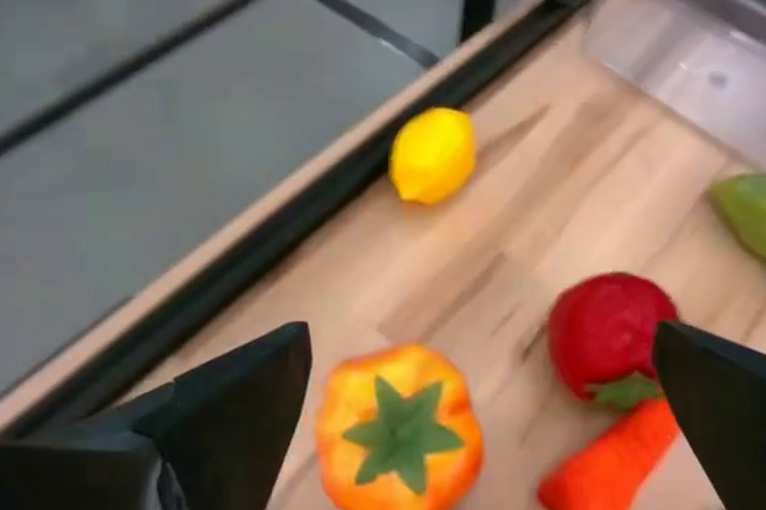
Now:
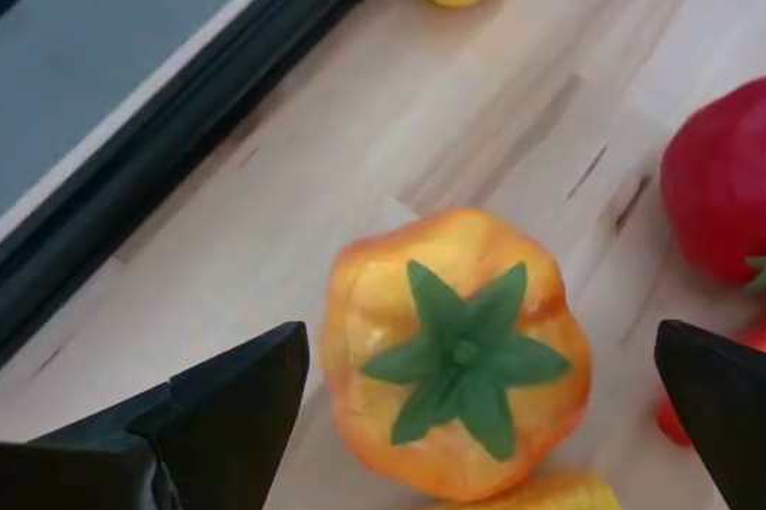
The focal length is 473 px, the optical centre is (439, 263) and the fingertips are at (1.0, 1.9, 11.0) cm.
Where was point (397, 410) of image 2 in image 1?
[359, 463]
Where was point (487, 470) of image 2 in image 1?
[411, 505]
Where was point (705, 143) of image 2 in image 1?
[569, 309]
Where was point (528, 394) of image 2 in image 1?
[437, 460]
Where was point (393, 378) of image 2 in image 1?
[359, 442]
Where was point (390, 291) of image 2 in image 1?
[363, 392]
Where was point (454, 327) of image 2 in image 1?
[397, 415]
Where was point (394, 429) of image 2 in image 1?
[357, 475]
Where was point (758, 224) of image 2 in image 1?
[591, 363]
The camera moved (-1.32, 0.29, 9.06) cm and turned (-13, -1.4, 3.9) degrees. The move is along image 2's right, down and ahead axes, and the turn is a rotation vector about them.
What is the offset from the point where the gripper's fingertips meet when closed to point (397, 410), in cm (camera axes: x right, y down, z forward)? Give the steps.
Same point in image 1: (359, 463)
Lens distortion: small
With the camera's turn undone = (359, 463) rotated by (13, 1.4, -3.9) degrees = (385, 349)
Disparity in y = 349 - 410 = -61 px
Pixels from centre = 349 - 263 = 86 px
Depth = (focal length * move down - pixels from centre * move ahead) / disparity = (473 * 0.29 - 86 * 9.06) / (-61) = (137.17 - 779.16) / (-61) = -641.99 / (-61) = 10.5 cm
Right of the camera = (x - centre x) * depth / focal length = (397 - 439) * 10.5 / 473 = -0.9 cm
Down from the camera = (y - centre y) * depth / focal length = (410 - 263) * 10.5 / 473 = 3.3 cm
Offset = (right, down, depth) - fingertips = (-0.9, 3.3, 10.5) - (1.0, 1.9, 11.0) = (-1.9, 1.4, -0.5) cm
Between the fingers? maybe
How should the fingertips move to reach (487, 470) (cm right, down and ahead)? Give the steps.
Same point in image 1: (411, 505)
Lens distortion: small
With the camera's turn undone = (411, 505) rotated by (13, 1.4, -3.9) degrees = (436, 383)
Disparity in y = 383 - 470 = -87 px
Pixels from centre = 383 - 263 = 120 px
Depth = (focal length * move down - pixels from centre * move ahead) / disparity = (473 * 0.29 - 120 * 9.06) / (-87) = (137.17 - 1087.2) / (-87) = -950.03 / (-87) = 10.9 cm
Right of the camera = (x - centre x) * depth / focal length = (487 - 439) * 10.9 / 473 = 1.1 cm
Down from the camera = (y - centre y) * depth / focal length = (470 - 263) * 10.9 / 473 = 4.8 cm
Offset = (right, down, depth) - fingertips = (1.1, 4.8, 10.9) - (1.0, 1.9, 11.0) = (0.1, 2.9, -0.1) cm
Between the fingers? no
